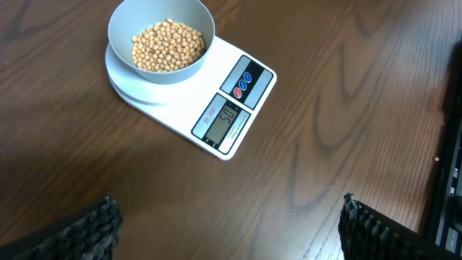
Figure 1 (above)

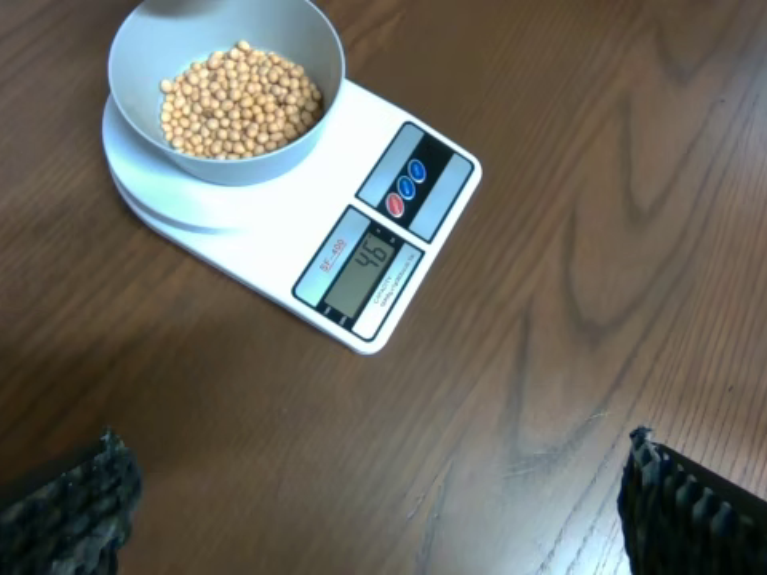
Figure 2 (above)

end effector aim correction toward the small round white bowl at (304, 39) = left: 1.9 inches and up: 2.7 inches
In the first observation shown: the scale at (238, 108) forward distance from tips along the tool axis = 9.0 inches
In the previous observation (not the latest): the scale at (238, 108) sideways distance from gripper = right: 0.3 inches
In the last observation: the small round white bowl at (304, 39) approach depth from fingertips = 10.6 inches
